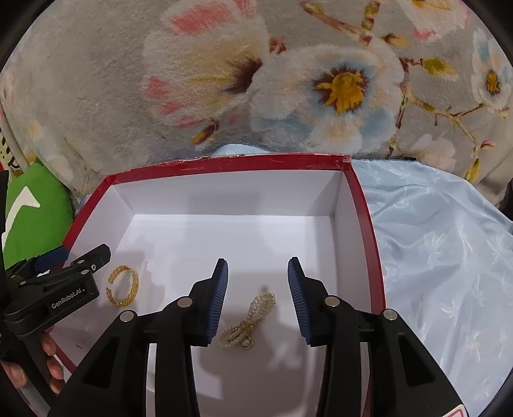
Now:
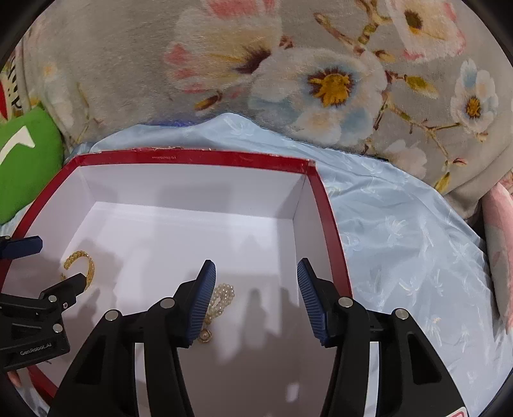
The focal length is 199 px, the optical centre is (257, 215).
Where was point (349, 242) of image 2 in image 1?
[388, 273]
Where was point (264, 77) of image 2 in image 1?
[261, 92]
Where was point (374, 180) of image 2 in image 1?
[406, 190]
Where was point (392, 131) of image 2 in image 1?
[417, 126]
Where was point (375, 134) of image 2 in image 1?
[399, 133]
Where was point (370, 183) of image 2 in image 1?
[403, 195]
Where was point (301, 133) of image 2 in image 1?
[318, 149]
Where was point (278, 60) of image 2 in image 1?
[273, 69]
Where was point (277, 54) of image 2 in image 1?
[270, 62]
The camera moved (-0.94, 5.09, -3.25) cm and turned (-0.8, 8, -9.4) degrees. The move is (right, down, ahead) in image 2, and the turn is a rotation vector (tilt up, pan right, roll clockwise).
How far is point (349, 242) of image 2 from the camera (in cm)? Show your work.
Same point in image 1: (388, 273)
Lens distortion: too large to triangulate
Estimated depth ~ 23.7 cm
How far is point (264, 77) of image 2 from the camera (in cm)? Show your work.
Same point in image 1: (261, 92)
Lens distortion: too large to triangulate
Estimated depth ~ 24.1 cm
